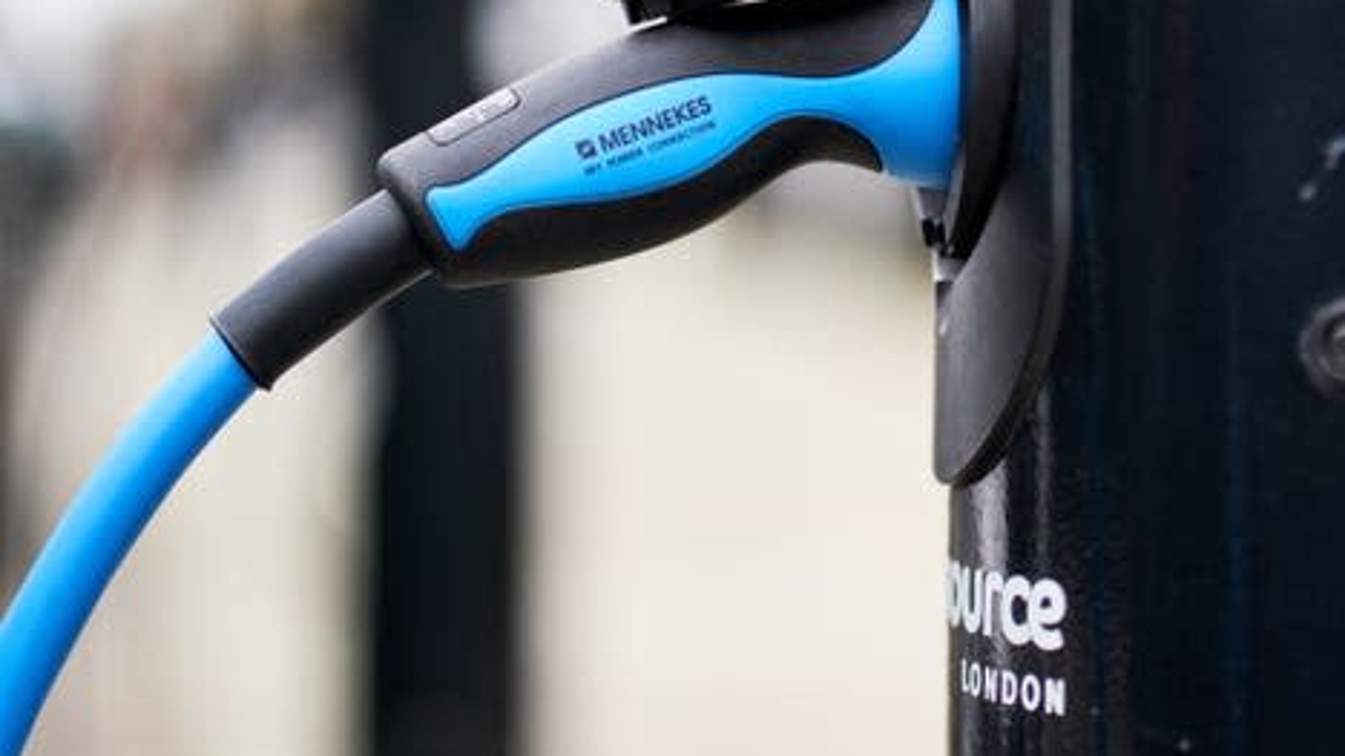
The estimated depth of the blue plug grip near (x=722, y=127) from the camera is 125 cm.
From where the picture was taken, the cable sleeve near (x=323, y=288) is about 129 cm away.
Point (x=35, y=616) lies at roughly 128 cm from the camera.
